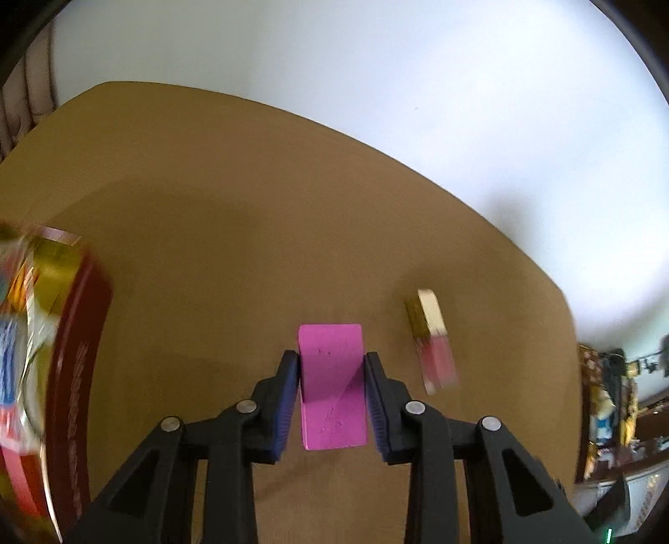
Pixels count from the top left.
Input: Point to the flat magenta block.
Output: <333, 384>
